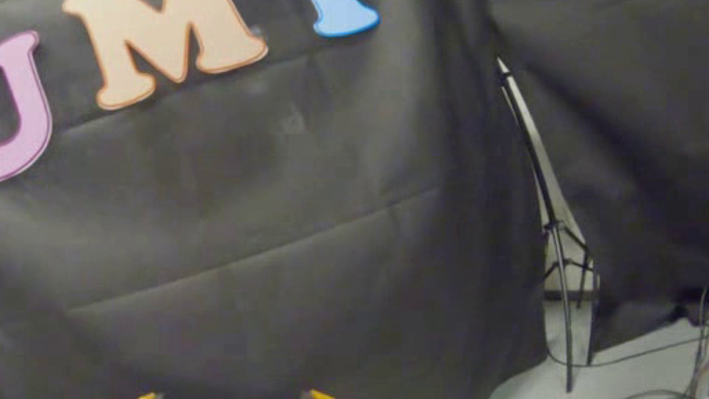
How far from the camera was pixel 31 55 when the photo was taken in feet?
2.147

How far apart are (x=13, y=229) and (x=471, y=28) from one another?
1.194m

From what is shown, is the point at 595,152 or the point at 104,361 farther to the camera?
the point at 595,152

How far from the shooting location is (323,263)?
32.86 inches

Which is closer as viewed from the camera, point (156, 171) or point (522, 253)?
point (156, 171)

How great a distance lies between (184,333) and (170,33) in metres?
0.659

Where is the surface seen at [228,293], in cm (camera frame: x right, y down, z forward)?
(-22.6, 19.9, 77.6)

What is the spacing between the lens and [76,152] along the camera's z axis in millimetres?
694

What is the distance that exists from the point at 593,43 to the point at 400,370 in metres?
0.978

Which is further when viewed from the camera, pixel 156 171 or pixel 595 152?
pixel 595 152

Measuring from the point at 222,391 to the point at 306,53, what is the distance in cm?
79.2

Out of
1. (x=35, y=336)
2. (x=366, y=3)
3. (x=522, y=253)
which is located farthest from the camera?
(x=522, y=253)

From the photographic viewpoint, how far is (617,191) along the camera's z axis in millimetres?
1092

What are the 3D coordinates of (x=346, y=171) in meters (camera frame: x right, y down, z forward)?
(-0.014, -0.061, 0.865)

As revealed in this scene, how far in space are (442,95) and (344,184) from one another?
1.049ft

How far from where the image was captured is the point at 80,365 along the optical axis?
675mm

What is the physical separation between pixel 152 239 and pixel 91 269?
132 mm

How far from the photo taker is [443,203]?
93.4cm

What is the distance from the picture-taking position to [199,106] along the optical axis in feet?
2.544

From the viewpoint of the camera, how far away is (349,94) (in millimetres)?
881

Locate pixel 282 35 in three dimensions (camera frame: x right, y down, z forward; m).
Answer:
(-0.131, -0.381, 0.836)

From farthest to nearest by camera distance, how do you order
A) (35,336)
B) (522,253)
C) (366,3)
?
(522,253) → (366,3) → (35,336)

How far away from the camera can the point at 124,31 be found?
28.10 inches
